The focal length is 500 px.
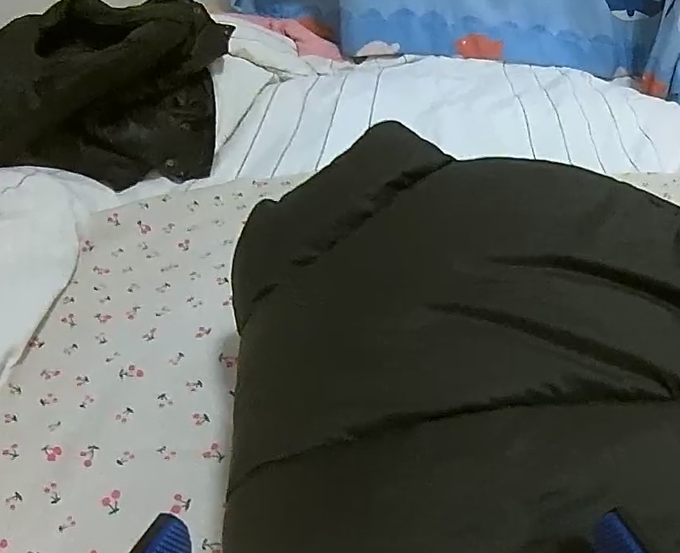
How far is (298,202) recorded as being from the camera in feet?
0.92

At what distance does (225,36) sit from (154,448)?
2.228 feet

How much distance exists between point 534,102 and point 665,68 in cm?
38.9

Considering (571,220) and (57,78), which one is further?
(57,78)

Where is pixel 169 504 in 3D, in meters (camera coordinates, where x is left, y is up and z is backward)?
(0.112, -0.139, -0.281)

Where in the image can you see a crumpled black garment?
[91,81]

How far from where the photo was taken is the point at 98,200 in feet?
1.82

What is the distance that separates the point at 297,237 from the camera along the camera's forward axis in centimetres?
26.8

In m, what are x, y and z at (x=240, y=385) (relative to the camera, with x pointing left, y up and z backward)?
(0.046, -0.048, -0.221)

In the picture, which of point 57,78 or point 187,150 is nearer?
point 57,78

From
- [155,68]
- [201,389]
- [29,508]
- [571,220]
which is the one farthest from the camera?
[155,68]

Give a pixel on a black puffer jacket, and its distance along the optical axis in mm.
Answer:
(496, 421), 142 mm

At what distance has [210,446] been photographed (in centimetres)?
31.8

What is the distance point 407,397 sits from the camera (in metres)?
0.16

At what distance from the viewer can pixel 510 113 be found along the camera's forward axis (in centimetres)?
74.4

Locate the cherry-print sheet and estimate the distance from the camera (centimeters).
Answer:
(108, 356), 38.5 centimeters

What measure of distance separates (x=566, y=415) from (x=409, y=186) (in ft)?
0.47

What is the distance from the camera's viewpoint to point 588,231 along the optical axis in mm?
187

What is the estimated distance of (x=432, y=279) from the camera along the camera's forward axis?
0.621 feet

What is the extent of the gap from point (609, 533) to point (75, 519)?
30.7cm
